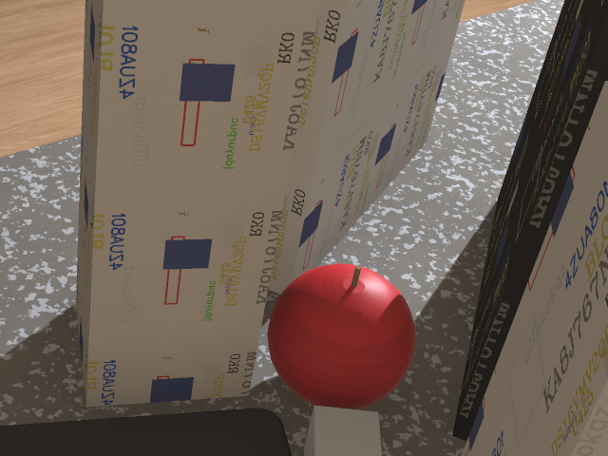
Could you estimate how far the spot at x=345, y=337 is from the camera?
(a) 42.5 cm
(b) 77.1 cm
a

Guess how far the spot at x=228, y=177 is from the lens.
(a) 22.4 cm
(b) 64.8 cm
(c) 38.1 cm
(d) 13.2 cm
c

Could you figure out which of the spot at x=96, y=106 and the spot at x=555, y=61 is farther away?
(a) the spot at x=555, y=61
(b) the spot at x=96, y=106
a

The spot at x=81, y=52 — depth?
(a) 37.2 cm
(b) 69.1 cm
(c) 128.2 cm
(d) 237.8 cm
d

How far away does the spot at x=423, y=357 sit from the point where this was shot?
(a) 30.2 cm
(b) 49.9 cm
b

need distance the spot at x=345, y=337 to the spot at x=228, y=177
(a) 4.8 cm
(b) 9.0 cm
b

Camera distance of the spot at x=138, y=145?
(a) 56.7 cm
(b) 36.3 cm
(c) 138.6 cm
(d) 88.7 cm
b

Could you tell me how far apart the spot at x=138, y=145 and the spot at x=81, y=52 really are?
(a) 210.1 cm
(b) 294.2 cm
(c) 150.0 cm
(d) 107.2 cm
a

